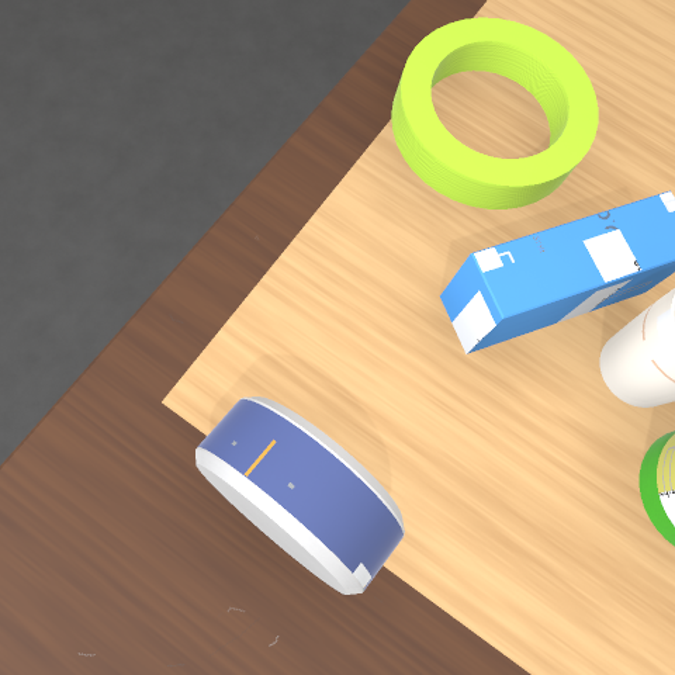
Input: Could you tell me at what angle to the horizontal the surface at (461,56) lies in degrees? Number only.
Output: 90
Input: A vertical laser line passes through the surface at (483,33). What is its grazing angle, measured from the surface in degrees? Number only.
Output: 90
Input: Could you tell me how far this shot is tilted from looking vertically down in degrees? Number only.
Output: 21
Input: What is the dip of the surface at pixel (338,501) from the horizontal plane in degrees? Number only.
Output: 17
